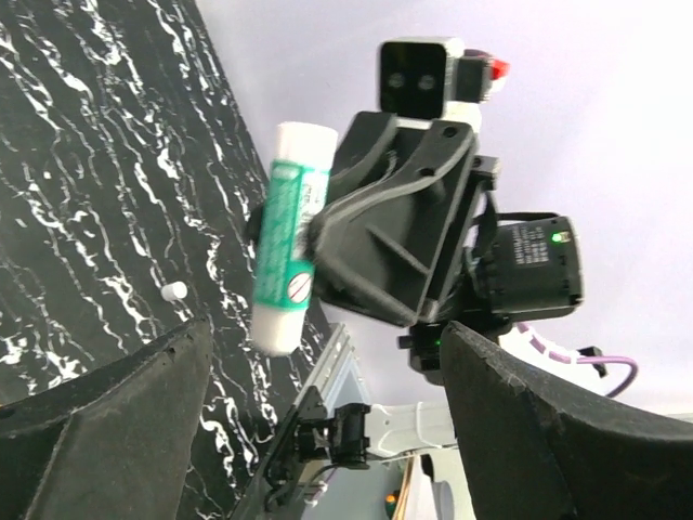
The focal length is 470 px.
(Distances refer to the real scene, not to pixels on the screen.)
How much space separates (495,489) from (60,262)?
1.517ft

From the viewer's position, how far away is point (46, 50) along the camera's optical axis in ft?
1.554

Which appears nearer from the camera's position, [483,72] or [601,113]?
[483,72]

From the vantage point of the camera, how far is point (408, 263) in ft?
0.676

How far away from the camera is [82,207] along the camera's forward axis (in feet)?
1.556

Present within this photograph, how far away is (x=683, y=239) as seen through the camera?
0.713 m

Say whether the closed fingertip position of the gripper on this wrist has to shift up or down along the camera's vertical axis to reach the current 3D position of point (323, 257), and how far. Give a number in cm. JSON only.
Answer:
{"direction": "up", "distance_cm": 2.0}

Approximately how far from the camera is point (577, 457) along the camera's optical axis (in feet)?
0.206

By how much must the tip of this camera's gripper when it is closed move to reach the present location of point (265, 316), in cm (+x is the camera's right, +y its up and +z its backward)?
(-1.9, 0.0, -0.7)

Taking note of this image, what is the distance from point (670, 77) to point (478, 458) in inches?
28.13

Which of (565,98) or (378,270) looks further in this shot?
(565,98)

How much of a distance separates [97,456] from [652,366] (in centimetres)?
96.8

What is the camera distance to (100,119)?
0.519 metres

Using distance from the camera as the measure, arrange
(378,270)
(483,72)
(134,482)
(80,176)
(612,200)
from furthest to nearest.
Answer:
(612,200) → (80,176) → (483,72) → (378,270) → (134,482)

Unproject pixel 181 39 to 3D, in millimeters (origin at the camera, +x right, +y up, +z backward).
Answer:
(-249, 331, -693)

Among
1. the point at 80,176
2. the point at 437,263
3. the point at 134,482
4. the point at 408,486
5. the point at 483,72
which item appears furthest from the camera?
the point at 408,486

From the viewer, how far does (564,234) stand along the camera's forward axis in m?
0.273

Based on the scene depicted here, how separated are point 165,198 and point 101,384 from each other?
1.794 ft

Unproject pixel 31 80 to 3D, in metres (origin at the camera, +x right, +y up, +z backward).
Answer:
(-0.314, 0.179, -0.452)

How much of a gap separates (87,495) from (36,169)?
465mm

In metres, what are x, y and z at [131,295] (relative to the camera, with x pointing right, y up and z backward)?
(-0.238, -0.039, -0.507)

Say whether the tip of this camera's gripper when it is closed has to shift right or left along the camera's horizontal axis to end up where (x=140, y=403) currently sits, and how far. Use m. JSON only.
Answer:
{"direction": "left", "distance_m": 0.032}

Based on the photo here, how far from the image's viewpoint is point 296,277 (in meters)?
0.154

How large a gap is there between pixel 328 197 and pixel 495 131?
608 millimetres

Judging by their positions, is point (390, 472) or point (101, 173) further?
point (390, 472)

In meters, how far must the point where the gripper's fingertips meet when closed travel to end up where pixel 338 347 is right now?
0.808

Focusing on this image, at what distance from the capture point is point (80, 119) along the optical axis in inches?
19.46
